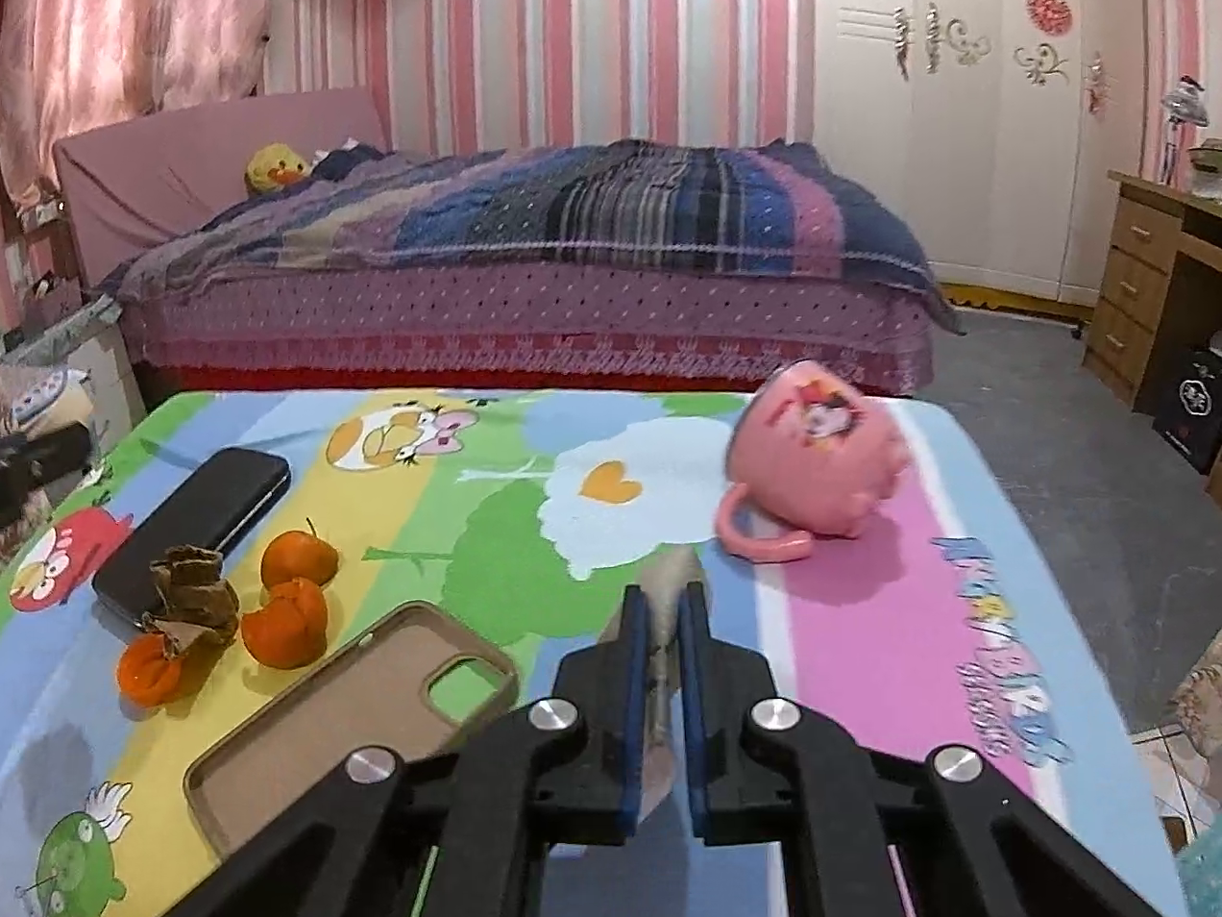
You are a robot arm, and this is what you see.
If the picture were rotated 90 degrees clockwise, would the pink mug appear above or below the peeled tangerine @ <297, 554>?
=> below
Would pulling the peeled tangerine @ <297, 554> to the right bring it closer to the centre of the photo?
=> yes
Would the left arm have the shorter reach to the pink mug, if arms stood at the photo's left and right edges?
=> no
